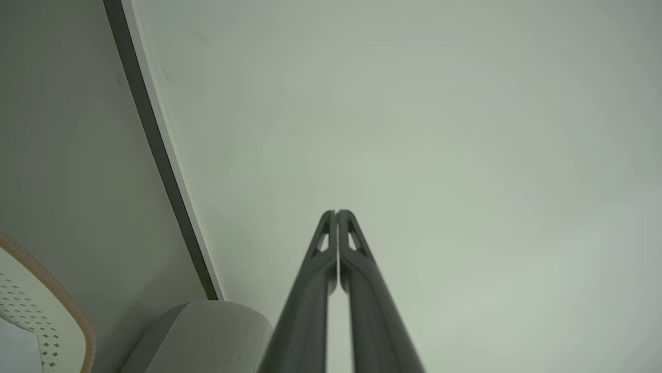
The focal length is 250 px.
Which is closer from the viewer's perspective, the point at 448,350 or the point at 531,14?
the point at 531,14

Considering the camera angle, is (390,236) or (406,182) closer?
(406,182)

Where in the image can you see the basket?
(31, 311)

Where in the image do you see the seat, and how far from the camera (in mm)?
(207, 331), 597 mm

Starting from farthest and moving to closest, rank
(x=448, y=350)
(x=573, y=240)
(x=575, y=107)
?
1. (x=448, y=350)
2. (x=573, y=240)
3. (x=575, y=107)

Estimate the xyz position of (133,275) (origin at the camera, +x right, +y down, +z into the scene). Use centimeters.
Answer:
(-49.7, 19.4, 61.2)

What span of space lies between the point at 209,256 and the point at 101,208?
15.07 inches

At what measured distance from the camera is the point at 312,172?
688 mm

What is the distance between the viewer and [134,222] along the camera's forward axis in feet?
2.019

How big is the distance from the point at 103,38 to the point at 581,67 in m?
1.041

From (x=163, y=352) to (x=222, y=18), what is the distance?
74.0 centimetres

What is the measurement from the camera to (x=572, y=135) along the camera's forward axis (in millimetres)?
608

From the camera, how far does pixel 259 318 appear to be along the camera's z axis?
668 mm

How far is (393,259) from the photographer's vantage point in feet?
2.734

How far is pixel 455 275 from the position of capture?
858 mm

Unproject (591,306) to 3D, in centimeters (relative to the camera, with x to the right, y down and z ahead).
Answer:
(97.6, 41.0, 90.2)

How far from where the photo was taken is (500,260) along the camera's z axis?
81.4 cm

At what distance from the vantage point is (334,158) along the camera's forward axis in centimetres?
66.6

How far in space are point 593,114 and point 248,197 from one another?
0.909 meters
